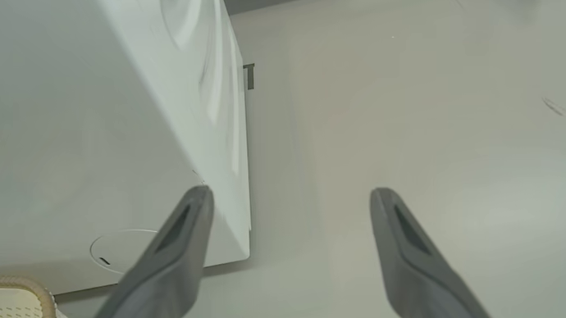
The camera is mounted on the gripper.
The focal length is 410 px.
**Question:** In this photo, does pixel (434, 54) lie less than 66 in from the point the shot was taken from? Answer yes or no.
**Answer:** Yes.

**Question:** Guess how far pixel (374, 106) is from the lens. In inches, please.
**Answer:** Approx. 26.7 in.

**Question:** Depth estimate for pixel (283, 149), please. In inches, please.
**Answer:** Approx. 25.6 in.

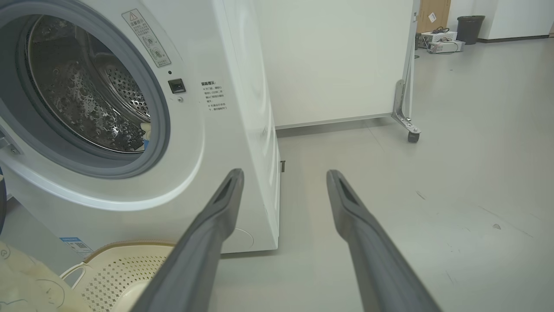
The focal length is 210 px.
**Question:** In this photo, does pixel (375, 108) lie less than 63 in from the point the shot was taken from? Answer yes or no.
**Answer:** Yes.

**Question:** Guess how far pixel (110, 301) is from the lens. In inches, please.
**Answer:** Approx. 20.0 in.

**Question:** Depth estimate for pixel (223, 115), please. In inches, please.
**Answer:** Approx. 13.7 in.

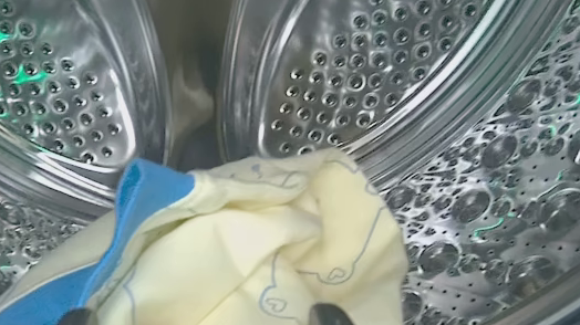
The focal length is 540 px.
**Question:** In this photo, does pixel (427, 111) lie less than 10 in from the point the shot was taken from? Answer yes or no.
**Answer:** No.

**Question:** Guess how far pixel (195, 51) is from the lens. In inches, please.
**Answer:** Approx. 15.6 in.

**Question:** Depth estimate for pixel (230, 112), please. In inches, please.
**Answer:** Approx. 16.8 in.

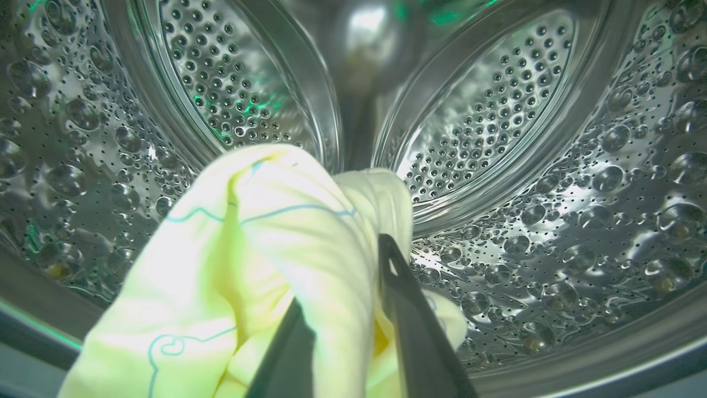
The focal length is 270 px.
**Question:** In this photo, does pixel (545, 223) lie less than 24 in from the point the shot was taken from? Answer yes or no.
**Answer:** Yes.

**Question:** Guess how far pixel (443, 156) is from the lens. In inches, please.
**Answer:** Approx. 14.0 in.

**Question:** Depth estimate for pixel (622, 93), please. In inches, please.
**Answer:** Approx. 9.9 in.

